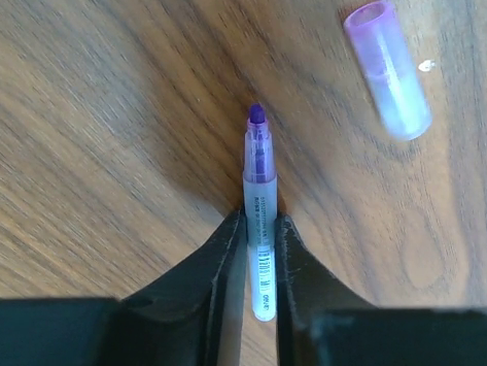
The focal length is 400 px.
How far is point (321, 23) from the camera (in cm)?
10.7
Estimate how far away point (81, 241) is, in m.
0.15
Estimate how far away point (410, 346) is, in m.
0.03
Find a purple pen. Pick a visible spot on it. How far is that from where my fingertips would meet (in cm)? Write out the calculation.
Where the fingertips would meet: at (260, 222), depth ≈ 14.8 cm
Purple pen: at (261, 189), depth ≈ 13.0 cm
Ahead = object depth - fingertip depth = 13.0 - 14.8 = -1.8 cm
Right of the fingertips ≈ 0.1 cm
Down from the fingertips ≈ -1.4 cm
Total distance = sqrt(ahead^2 + right^2 + down^2) = sqrt((-1.8)^2 + 0.1^2 + (-1.4)^2) = 2.3 cm
